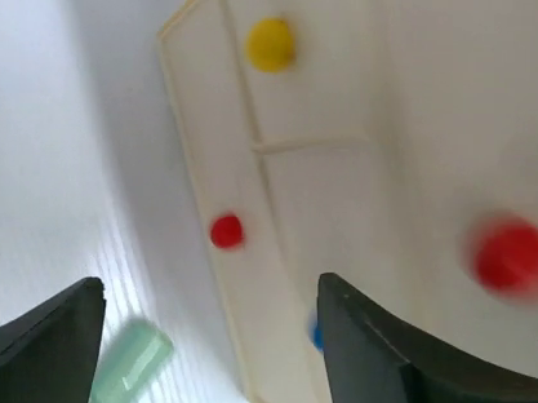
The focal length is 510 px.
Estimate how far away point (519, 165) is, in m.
0.117
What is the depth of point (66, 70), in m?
0.267
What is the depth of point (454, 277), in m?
0.144
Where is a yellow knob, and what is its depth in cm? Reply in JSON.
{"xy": [270, 43], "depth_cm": 17.9}
